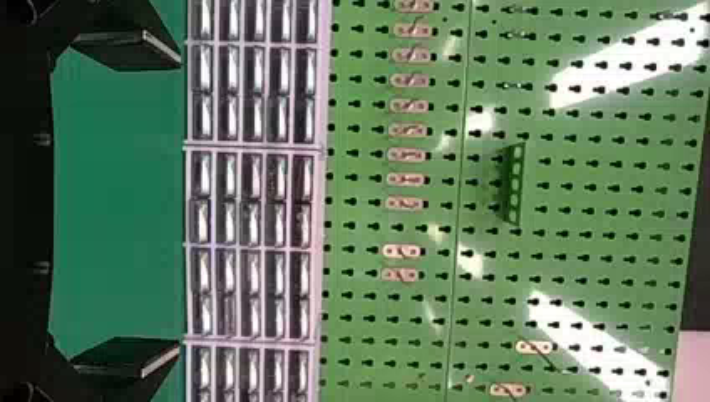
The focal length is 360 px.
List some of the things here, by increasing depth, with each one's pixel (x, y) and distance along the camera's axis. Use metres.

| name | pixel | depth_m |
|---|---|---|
| silver metal part | [203, 354] | 0.620 |
| green perforated board | [509, 203] | 0.718 |

